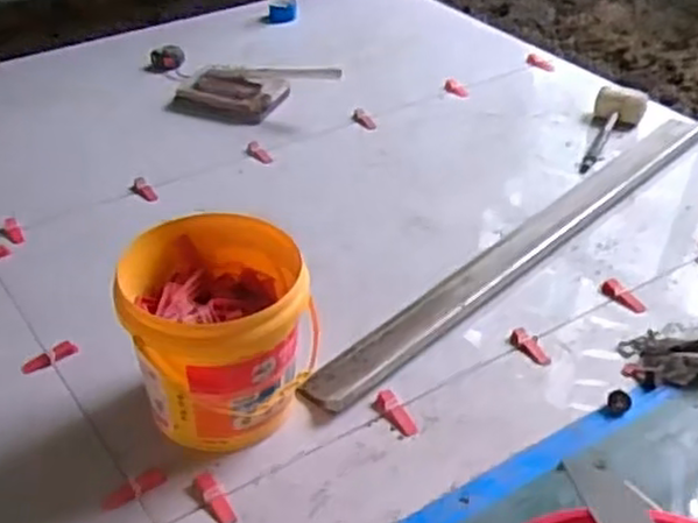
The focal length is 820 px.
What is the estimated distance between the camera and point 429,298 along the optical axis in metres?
1.389

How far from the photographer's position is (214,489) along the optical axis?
1.053 metres

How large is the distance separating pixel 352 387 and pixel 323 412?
6.5cm

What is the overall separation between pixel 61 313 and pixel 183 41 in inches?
41.97

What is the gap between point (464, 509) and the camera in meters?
1.051

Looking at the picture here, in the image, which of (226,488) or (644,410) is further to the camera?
(644,410)

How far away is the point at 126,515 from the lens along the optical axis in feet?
3.322

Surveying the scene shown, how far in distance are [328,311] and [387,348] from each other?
0.214 metres

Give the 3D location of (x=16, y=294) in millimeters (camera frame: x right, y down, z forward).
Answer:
(-576, 57, 1390)

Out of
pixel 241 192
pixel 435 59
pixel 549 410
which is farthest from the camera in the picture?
pixel 435 59

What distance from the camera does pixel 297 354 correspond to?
1.135 metres

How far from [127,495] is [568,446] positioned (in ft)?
1.980

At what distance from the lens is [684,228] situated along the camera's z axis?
1.596 meters

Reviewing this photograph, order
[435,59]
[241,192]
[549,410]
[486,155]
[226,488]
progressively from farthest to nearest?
[435,59] > [486,155] > [241,192] > [549,410] > [226,488]

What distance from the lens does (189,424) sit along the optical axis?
3.542 ft

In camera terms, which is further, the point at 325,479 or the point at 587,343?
the point at 587,343

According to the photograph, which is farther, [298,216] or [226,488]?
[298,216]

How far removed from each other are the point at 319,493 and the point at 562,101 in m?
1.273

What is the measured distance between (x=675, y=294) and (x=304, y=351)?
67.6cm

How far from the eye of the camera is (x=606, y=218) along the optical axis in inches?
63.33

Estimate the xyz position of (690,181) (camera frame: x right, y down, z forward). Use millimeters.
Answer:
(666, -151, 1707)

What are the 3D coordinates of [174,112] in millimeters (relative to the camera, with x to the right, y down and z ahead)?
(-405, -336, 1914)

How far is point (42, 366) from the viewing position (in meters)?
1.240
